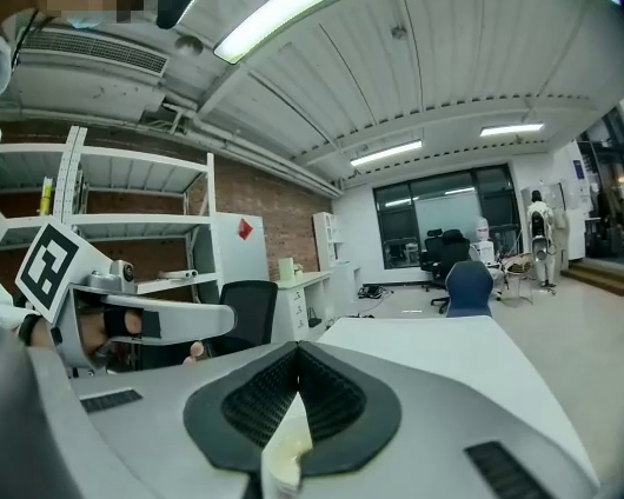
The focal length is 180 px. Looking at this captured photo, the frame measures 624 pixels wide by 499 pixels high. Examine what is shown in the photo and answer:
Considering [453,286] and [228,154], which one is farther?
[228,154]

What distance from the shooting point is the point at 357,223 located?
461.1 cm

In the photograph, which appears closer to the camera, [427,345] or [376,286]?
[427,345]

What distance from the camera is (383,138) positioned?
9.272 feet

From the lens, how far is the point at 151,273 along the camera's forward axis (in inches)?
49.50

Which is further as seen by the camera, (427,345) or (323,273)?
(323,273)

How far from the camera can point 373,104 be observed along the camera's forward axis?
1973 mm

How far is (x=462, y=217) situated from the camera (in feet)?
11.26

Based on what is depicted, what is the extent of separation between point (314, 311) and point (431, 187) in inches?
154.69

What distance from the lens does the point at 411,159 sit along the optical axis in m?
3.72

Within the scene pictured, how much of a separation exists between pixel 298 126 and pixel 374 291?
3.37 meters

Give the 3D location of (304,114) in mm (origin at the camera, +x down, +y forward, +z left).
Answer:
(-1670, 1911, 71)

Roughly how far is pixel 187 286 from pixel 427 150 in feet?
15.87

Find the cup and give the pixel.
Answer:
[287,452]

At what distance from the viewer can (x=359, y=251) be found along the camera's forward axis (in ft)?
15.04

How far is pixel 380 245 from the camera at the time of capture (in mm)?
4359

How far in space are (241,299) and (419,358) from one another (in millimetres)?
890

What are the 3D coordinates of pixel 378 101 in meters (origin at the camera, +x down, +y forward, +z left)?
(-1.951, 1.919, -0.905)
